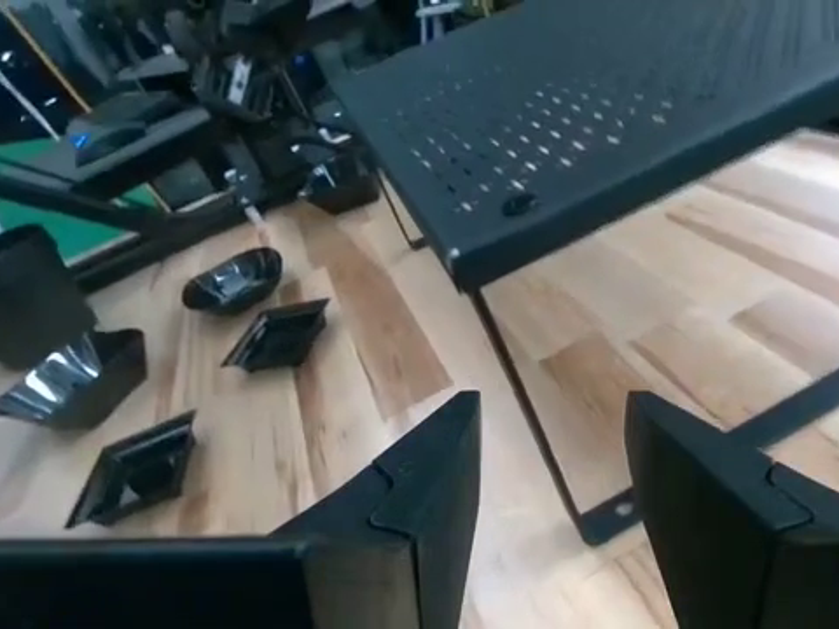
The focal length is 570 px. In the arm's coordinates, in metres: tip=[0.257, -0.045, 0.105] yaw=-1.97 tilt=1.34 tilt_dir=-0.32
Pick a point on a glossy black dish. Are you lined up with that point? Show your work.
Glossy black dish: pixel (70, 392)
Going straight down, the gripper lands: below the image
Offset right in the image ~ -0.369 m
Offset up in the image ~ 0.216 m
Image right, in the arm's axes = (cos(yaw), sin(yaw)) = (cos(-1.97), sin(-1.97)) = (-0.389, -0.921)
Image up, in the arm's axes = (-sin(yaw), cos(yaw)) = (0.921, -0.389)
Move = offset right * image right + offset up * image up = -0.369 * (-0.389, -0.921) + 0.216 * (0.921, -0.389) = (0.342, 0.256) m
Goal = tip + move = (0.257, -0.045) + (0.342, 0.256) = (0.599, 0.211) m
Distance to move = sqrt(0.342**2 + 0.256**2) = 0.427 m
Lined up (within 0.02 m)? 0.427 >= 0.02, so no
